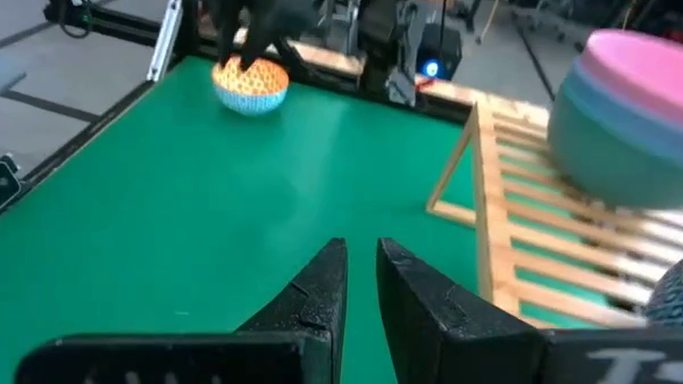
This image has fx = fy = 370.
### The surface at <65, 189>: less than 0.27 metres from camera?
No.

### Which is farther away in this picture, the surface at <82, 56> or the surface at <299, 261>?
Between the surface at <299, 261> and the surface at <82, 56>, the one that lies farther from the camera is the surface at <82, 56>.

### Estimate the true distance between the surface at <65, 189> and the surface at <82, 56>.
The direct distance between the surface at <65, 189> and the surface at <82, 56> works out to 2.352 metres.

### i need the depth for the surface at <419, 139>
The surface at <419, 139> has a depth from the camera of 0.668 metres.

### Which is at a greater distance from the camera, the surface at <560, 118> or the surface at <481, 136>?
Comparing the surface at <560, 118> with the surface at <481, 136>, the object at greater depth is the surface at <481, 136>.

### Depth of the surface at <274, 58> from the viewer?
Relative to the camera, the surface at <274, 58> sits at a depth of 0.737 metres.

